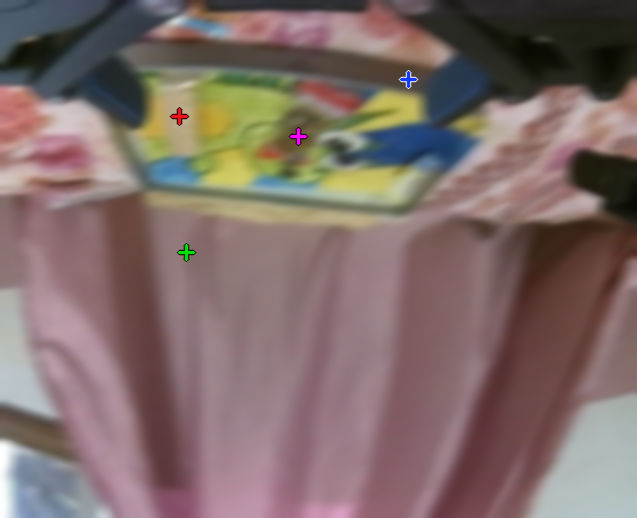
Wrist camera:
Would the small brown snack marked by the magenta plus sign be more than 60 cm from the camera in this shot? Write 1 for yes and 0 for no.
0
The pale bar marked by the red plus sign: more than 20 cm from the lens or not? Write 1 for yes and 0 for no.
1
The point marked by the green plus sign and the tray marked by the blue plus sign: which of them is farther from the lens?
point marked by the green plus sign
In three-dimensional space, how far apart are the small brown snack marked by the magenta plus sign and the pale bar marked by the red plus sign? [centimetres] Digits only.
12.5
